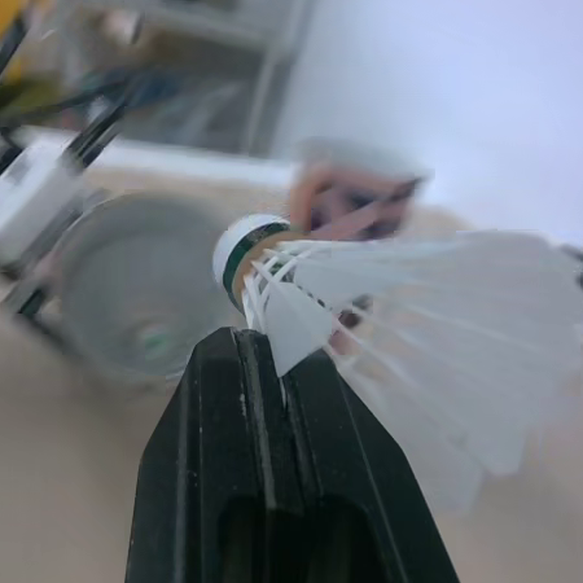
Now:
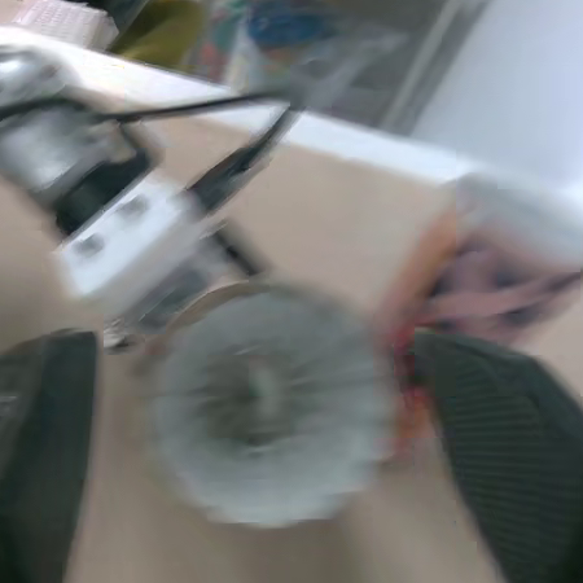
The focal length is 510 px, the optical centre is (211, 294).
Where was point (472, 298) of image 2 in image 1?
[340, 223]
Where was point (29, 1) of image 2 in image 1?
out of view
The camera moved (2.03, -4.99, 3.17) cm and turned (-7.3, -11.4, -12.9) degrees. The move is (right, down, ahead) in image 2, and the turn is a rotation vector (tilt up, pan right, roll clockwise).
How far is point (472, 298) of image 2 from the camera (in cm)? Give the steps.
In image 1: (340, 223)
Lens distortion: small
Corrected for the turn = (340, 223) rotated by (7.3, 11.4, 12.9) degrees = (481, 194)
Shift in y = 194 - 298 = -104 px
Pixels from centre = 194 - 294 = -100 px
Depth = (focal length * move down - pixels from centre * move ahead) / shift = (510 * (-4.99) - (-100) * 3.17) / (-104) = (-2544.9 - (-317)) / (-104) = -2227.9 / (-104) = 21.4 cm
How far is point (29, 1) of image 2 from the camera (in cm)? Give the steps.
In image 1: out of view, so can't triangulate
Depth by eye ≈ 92.1 cm
